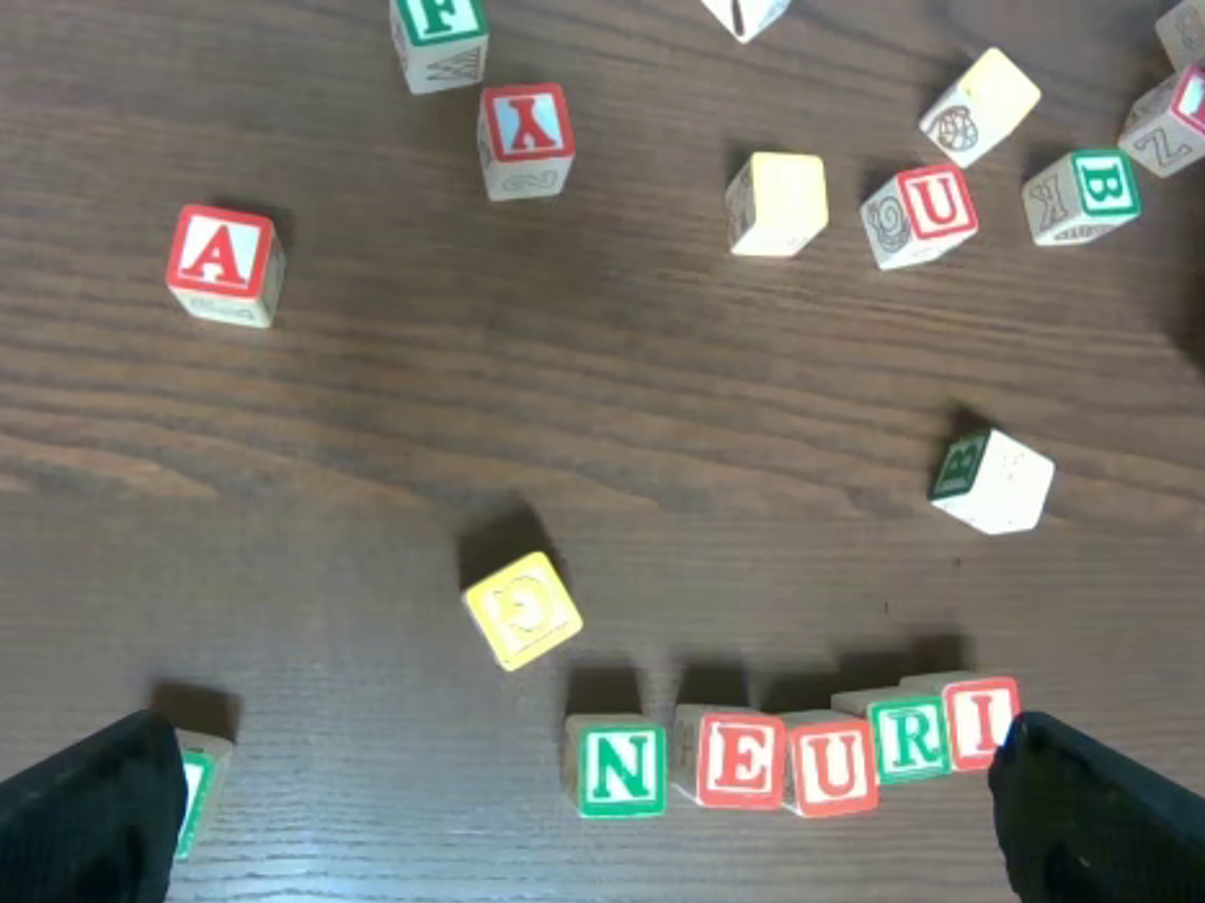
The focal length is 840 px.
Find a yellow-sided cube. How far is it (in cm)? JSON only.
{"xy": [519, 605], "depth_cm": 27.9}
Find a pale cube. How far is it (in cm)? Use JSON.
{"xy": [997, 476], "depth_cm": 32.0}
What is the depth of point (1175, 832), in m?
0.068
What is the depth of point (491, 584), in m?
0.278
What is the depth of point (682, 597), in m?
0.321
